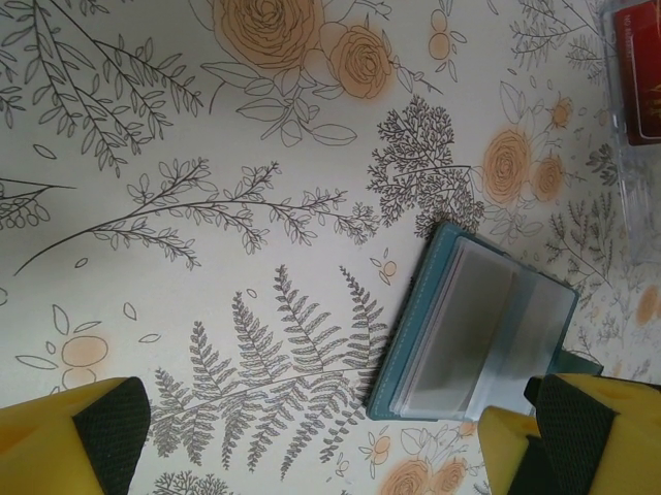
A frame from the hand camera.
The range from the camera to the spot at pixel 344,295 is 0.180 m.
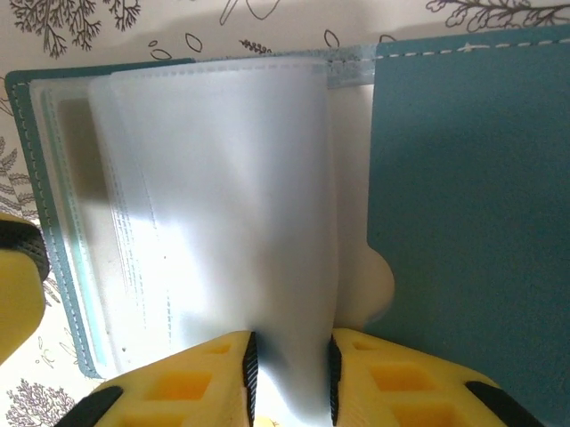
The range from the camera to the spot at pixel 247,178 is 0.077 m.
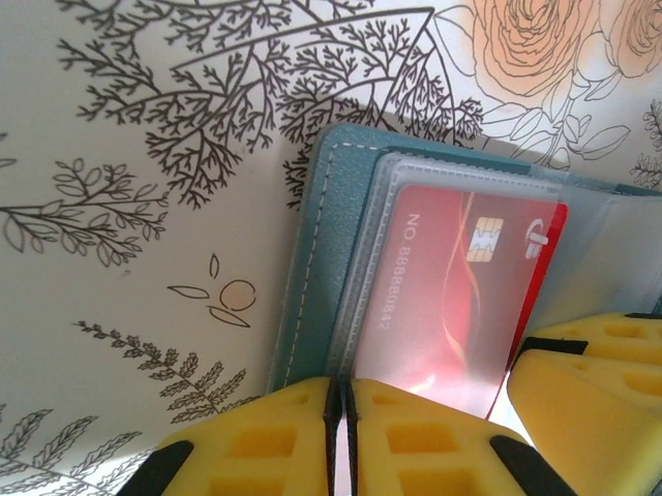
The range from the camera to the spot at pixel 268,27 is 0.066 m.
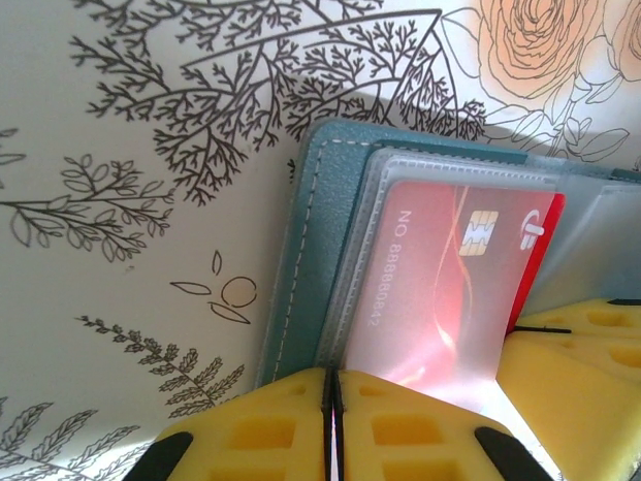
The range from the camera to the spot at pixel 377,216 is 0.079 m.
